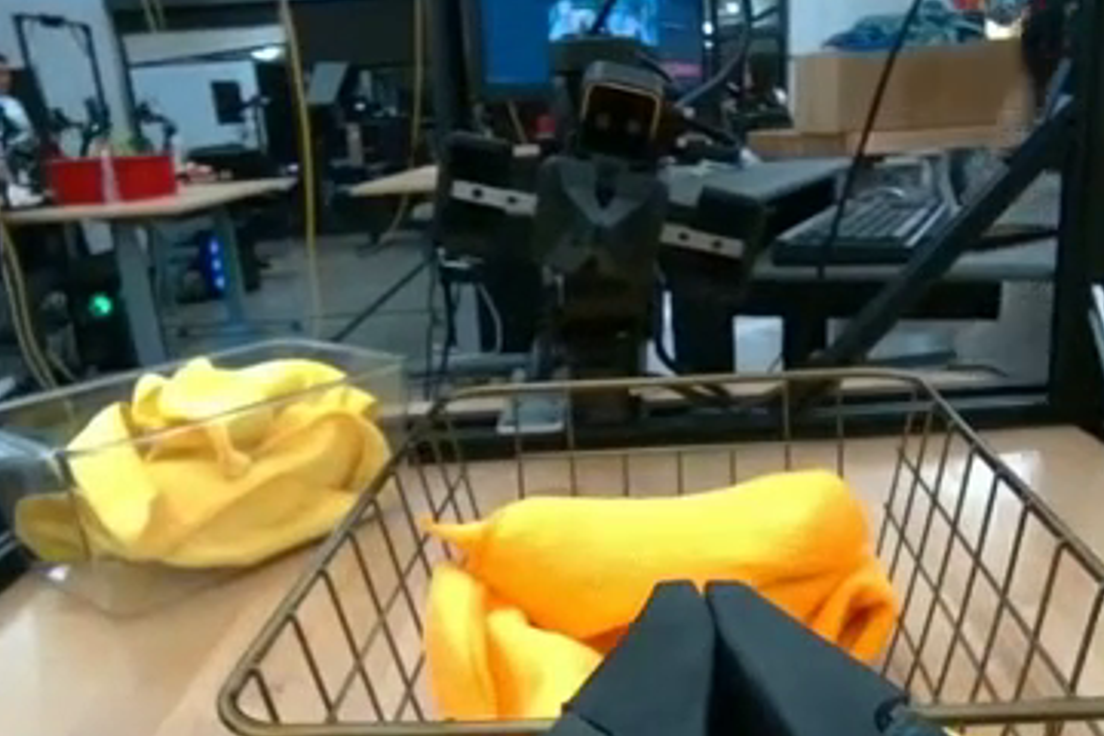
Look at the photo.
Please, the length of the yellow cloth at column 225, row 473 in cm?
19.0 centimetres
Guess how far the yellow cloth at column 225, row 473 is from the lens. [cm]
58.8 centimetres
